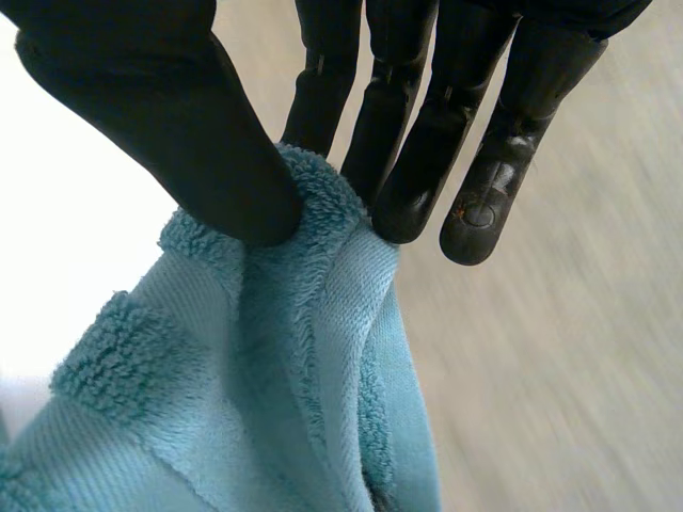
From where the picture was taken, the point at column 638, row 317 is about 473 mm away.
From where the picture was taken, the point at column 492, row 300 is about 527 mm away.
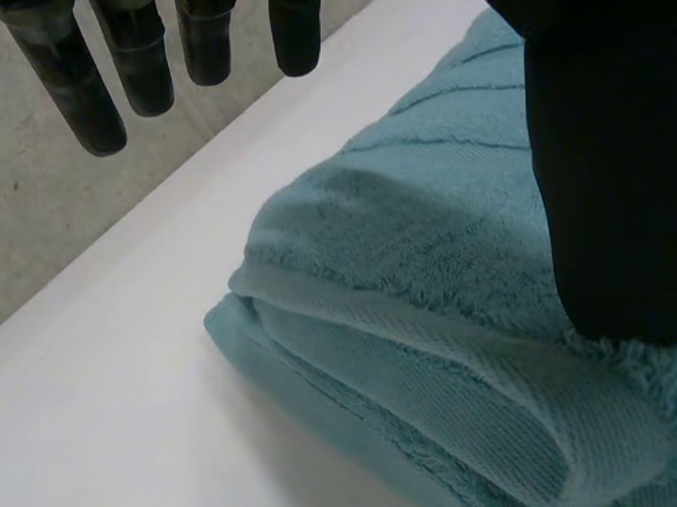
From where the picture was taken, the point at column 230, row 407 is about 218 mm away.
From where the picture was taken, the point at column 72, row 146 is about 592 mm away.
